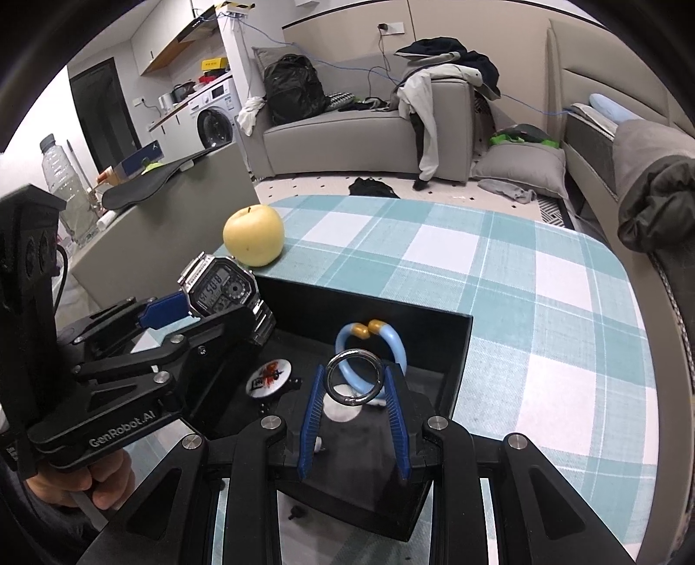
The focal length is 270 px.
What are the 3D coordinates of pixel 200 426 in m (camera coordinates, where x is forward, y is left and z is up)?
(0.163, 0.118, -0.096)

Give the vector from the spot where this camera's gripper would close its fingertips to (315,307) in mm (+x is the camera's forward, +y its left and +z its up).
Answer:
(58, 29, 32)

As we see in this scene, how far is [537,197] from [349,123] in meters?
0.963

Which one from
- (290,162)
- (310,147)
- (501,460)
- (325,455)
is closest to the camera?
(501,460)

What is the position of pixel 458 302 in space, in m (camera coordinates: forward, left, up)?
(0.235, -0.095, -0.001)

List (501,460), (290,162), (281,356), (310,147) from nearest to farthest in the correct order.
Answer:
(501,460)
(281,356)
(310,147)
(290,162)

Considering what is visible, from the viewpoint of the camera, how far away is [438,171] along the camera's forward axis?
3.545 feet

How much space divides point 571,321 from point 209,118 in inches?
93.52

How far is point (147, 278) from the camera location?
12.65 inches

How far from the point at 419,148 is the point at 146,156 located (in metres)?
1.419

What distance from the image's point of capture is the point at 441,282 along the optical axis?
256 mm

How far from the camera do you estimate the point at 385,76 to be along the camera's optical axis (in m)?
1.186

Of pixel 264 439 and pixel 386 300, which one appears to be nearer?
pixel 264 439

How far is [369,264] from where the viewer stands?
29.0 centimetres

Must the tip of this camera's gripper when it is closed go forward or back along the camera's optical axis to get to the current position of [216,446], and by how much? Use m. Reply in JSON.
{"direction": "back", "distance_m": 0.062}

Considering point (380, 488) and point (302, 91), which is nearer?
point (380, 488)

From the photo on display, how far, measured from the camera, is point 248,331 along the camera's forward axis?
0.139 m

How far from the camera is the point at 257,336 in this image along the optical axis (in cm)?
15.3

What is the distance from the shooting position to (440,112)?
871mm

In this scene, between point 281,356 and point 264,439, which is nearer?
point 264,439

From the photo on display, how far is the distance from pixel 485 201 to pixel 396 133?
0.493m

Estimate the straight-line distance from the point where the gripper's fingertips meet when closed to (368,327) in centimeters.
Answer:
4.4

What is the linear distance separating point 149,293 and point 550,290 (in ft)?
1.754

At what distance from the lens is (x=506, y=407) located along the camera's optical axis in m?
0.162

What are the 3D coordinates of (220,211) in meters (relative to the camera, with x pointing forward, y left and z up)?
(0.405, 0.235, 0.156)

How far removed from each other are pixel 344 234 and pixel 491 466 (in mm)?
313

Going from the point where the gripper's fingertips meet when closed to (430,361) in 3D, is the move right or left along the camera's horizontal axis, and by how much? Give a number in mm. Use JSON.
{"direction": "right", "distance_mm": 52}
